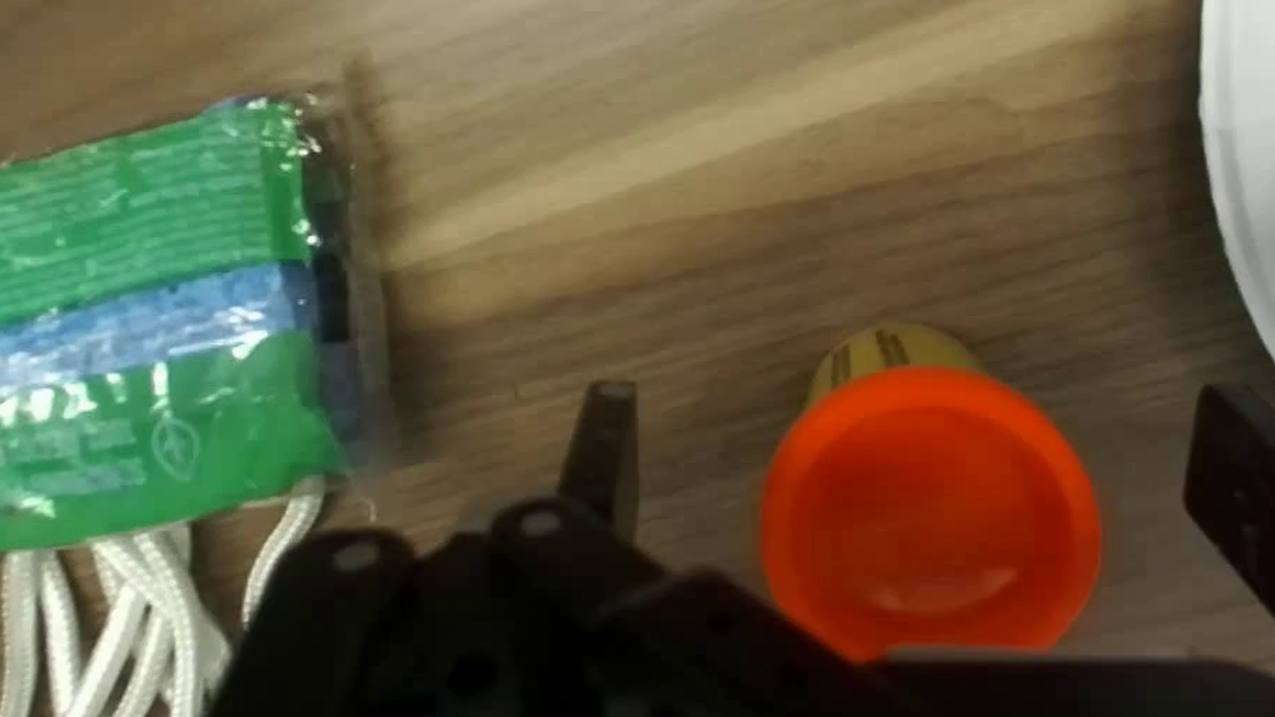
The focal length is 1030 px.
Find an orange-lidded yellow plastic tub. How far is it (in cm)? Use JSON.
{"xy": [930, 517], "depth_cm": 15.7}
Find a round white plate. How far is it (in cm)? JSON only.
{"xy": [1267, 31], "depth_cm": 16.4}
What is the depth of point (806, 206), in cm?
19.9
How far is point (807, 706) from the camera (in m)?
0.081
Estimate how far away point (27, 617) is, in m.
0.228
